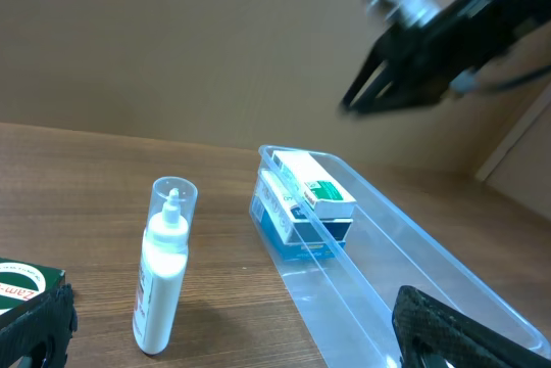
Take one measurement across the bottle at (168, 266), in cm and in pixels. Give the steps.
Physical size ≈ 2.9 cm
Opposite edges: (141, 262), (184, 269)
Size in pixels = √((184 - 141)² + (269 - 262)²) = 44 px
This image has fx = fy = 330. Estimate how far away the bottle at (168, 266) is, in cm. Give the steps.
Distance from the camera = focal length × physical size / size in pixels = 330 × 2.9 / 44 = 21.8 cm
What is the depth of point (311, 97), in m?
0.661
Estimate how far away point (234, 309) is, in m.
0.321
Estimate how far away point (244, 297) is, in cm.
33.7
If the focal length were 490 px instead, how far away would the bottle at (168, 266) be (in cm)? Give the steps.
Distance from the camera = focal length × physical size / size in pixels = 490 × 2.9 / 44 = 32.3 cm
